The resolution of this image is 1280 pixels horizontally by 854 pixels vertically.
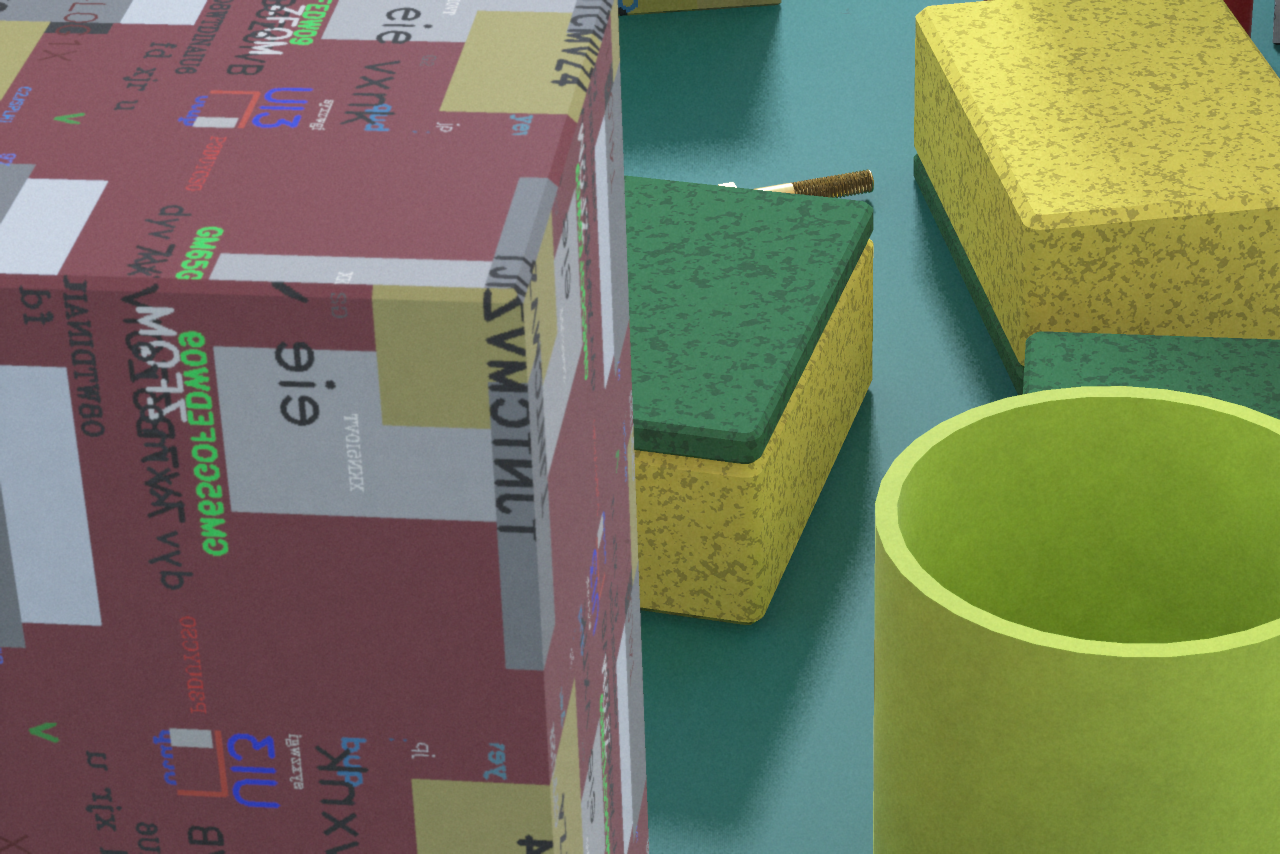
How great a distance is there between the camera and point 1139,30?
0.68 m

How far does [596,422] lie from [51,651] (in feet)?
0.17

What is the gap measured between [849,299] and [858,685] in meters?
0.08

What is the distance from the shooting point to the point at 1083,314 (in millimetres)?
623

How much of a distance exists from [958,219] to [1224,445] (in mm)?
194

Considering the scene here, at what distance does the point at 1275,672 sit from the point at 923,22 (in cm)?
27.8

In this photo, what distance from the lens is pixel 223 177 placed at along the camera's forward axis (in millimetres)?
269

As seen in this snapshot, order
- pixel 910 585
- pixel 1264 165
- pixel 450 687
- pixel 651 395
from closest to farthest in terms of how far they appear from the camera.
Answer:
pixel 450 687, pixel 910 585, pixel 651 395, pixel 1264 165

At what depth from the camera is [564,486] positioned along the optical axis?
0.28 meters

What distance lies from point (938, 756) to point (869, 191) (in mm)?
266

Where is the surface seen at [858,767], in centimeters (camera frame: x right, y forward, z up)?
(3.5, 53.8, -5.4)

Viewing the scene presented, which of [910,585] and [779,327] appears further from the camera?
[779,327]

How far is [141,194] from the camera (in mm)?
267

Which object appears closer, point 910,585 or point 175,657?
point 175,657

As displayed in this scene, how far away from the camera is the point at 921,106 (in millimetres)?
695

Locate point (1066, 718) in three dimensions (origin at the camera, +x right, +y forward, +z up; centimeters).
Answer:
(5.5, 43.7, -3.8)

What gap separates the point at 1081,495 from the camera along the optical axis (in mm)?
493

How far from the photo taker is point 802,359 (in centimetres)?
57.6

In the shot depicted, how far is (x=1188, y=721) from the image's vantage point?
43.5 cm

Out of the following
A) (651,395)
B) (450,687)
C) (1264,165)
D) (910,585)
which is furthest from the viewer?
(1264,165)

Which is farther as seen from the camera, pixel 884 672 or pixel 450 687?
pixel 884 672

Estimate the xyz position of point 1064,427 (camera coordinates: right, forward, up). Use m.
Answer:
(0.061, 0.487, 0.000)
